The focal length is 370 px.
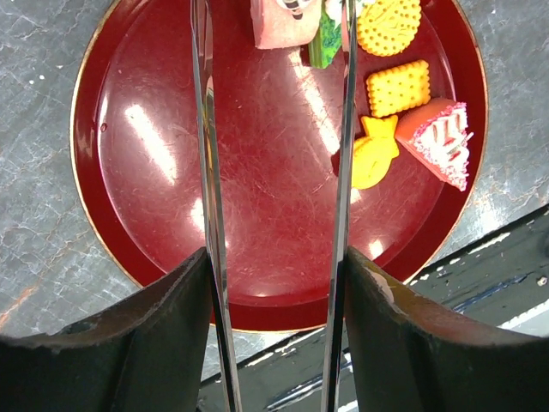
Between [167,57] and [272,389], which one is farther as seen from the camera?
[272,389]

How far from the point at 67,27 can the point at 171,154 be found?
100 mm

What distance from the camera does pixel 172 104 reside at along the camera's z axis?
10.18 inches

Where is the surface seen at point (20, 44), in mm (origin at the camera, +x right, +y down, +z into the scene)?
(-159, -101, 232)

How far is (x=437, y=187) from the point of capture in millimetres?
321

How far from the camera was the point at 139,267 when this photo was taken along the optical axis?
28.7 centimetres

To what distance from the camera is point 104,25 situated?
21.3 centimetres

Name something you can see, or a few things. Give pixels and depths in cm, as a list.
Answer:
- pink cake slice (280,21): 20.8 cm

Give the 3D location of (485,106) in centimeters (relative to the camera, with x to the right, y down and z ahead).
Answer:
(15.8, -7.5, 27.3)

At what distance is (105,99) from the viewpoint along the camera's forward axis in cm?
24.8

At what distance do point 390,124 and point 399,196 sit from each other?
6.7 cm

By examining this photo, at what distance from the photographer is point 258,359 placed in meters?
0.366

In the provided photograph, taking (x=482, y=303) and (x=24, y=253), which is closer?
(x=24, y=253)

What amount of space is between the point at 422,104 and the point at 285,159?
114 millimetres

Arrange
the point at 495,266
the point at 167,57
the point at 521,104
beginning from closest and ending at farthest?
the point at 167,57, the point at 521,104, the point at 495,266

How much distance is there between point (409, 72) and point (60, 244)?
0.293 metres

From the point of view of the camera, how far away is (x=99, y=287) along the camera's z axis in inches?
12.04

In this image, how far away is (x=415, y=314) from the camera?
0.264 feet
